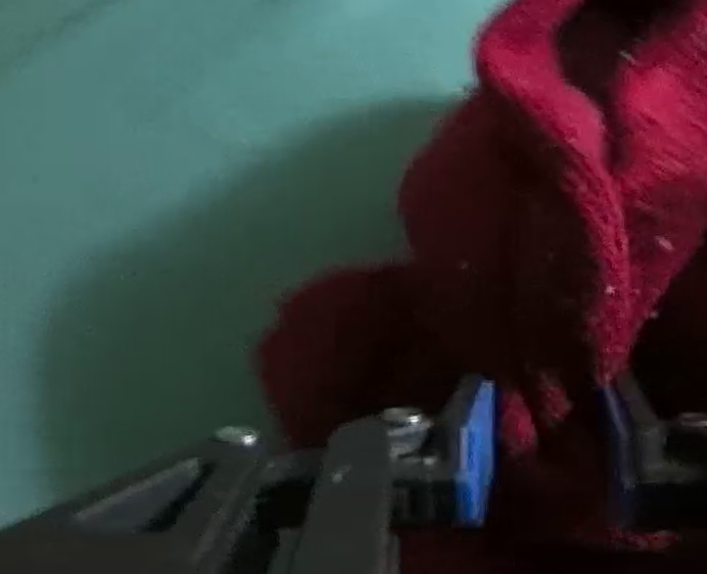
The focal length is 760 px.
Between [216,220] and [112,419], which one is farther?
[216,220]

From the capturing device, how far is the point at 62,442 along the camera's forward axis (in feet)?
0.791

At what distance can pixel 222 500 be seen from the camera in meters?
0.086

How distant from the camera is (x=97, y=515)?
8.3cm

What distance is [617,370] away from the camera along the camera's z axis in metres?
0.124

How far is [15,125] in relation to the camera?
0.330m

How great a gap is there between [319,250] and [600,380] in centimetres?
16.8

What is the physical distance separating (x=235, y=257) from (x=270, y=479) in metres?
0.192

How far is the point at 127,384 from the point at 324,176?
11.2cm

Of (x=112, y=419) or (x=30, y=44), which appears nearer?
(x=112, y=419)

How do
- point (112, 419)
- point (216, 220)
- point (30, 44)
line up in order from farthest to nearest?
point (30, 44), point (216, 220), point (112, 419)

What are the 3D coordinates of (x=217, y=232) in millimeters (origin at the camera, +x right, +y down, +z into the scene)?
(-53, -20, 287)

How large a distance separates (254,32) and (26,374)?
19.6 centimetres

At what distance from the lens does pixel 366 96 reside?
0.324 m

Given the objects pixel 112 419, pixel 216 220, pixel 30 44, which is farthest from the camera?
pixel 30 44

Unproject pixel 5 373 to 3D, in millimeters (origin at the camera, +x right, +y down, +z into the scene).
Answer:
(-129, 34, 257)

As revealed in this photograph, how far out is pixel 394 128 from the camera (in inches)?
12.26

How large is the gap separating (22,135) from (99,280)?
0.327ft

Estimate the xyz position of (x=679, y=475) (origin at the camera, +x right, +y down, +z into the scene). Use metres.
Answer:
(0.041, 0.026, 0.090)

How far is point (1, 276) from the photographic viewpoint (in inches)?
11.07

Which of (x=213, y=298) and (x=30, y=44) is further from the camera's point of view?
(x=30, y=44)

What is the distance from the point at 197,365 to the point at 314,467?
0.540 feet

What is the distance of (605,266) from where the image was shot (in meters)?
0.122
